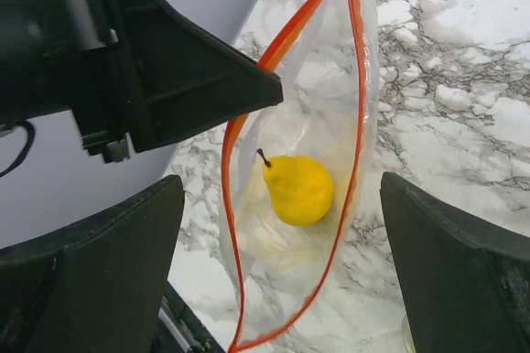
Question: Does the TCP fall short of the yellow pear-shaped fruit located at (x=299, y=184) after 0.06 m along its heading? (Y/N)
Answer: Y

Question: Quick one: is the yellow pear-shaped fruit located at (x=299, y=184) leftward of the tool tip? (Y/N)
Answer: N

